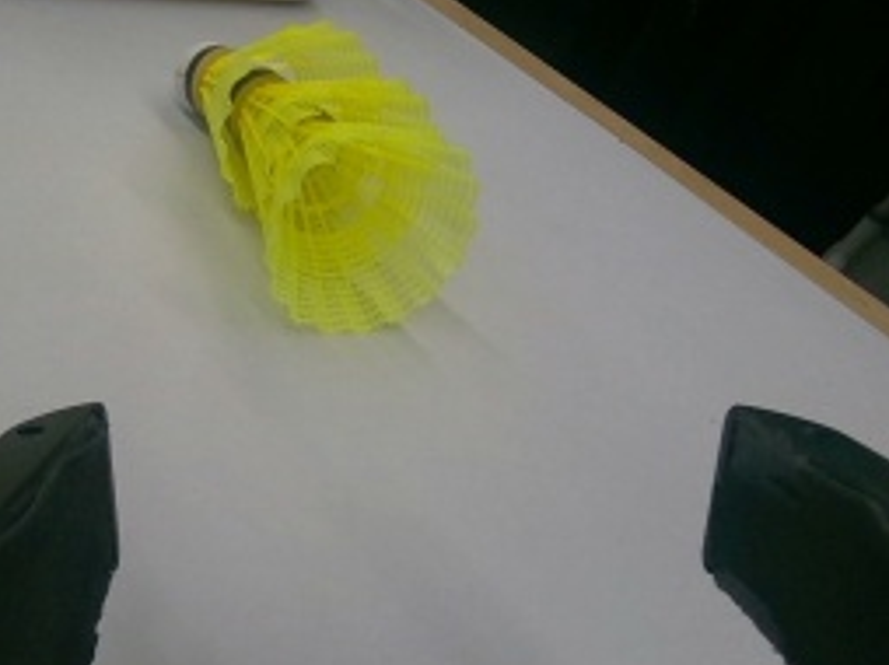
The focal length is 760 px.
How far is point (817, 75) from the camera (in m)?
1.400
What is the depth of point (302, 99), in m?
0.224
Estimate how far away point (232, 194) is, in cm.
26.2
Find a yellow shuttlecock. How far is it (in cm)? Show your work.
Pixel: (348, 176)
Endpoints: (283, 34), (408, 308)
Size in the image = sqrt((408 - 283)**2 + (308 - 34)**2) = 301 px
Physical size ~ 9.7 cm
Distance from the camera = focal length * physical size / size in the image = 760 * 9.7 / 301 = 24.5 cm
